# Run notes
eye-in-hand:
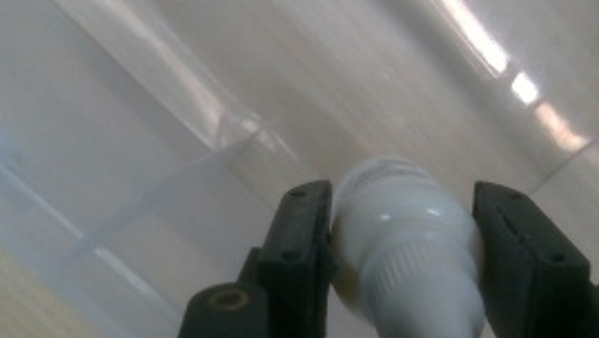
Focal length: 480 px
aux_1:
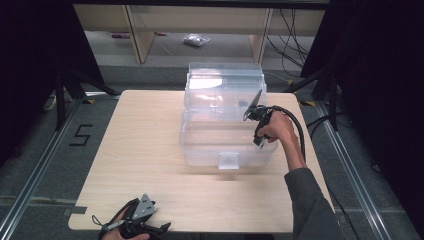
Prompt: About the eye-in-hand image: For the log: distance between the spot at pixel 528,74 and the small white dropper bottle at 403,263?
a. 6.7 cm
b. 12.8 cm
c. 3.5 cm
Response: b

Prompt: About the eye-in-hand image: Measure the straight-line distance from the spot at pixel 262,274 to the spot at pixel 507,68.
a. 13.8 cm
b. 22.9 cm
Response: a

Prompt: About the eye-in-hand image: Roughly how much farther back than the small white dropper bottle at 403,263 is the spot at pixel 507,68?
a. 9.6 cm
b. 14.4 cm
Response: a

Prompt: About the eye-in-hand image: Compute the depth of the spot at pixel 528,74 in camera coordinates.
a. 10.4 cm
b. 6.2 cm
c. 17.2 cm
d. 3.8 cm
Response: c

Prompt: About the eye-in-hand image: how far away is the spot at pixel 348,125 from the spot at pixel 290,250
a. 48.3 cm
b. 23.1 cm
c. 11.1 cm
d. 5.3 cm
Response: c

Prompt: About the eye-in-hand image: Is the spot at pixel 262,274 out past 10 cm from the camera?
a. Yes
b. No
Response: b

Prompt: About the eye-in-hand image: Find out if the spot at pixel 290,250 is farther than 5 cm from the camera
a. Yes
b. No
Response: a

